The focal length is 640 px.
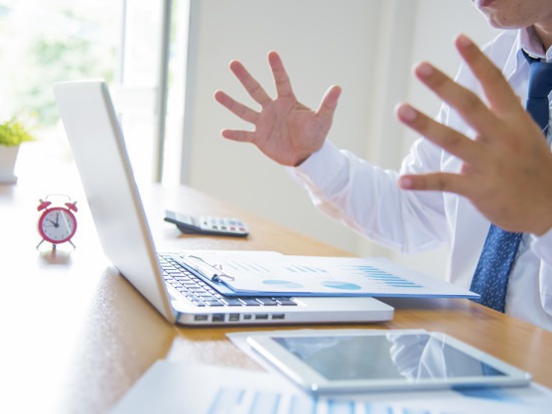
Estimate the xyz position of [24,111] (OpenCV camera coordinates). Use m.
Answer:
(-0.69, -0.26, 1.75)

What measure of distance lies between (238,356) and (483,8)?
0.90 meters

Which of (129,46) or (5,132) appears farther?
(129,46)

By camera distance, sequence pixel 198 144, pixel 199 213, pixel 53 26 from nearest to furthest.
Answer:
pixel 199 213 → pixel 198 144 → pixel 53 26

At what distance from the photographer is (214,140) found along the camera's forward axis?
2.99 meters

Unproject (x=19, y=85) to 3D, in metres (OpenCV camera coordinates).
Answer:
(-3.22, -1.52, 7.96)

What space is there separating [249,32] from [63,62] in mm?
5767

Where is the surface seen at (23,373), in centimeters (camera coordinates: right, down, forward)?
(-19, 13, 48)

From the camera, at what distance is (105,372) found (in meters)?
0.49

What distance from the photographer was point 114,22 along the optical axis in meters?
7.21

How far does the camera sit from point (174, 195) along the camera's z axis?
1.79m

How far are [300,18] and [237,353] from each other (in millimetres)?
2726

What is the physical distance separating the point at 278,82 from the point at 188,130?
1.83m

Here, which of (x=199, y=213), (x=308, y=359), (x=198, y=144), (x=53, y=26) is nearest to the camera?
(x=308, y=359)

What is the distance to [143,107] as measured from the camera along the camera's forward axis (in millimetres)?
3021

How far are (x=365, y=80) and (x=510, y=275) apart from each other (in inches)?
90.6

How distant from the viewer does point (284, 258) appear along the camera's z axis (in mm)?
942

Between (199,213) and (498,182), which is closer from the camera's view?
(498,182)

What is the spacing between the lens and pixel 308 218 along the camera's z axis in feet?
10.6

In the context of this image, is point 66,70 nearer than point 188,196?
No

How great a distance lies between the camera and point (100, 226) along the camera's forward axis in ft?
2.83

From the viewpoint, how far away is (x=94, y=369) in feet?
1.63

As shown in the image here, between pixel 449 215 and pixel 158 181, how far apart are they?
6.22 ft
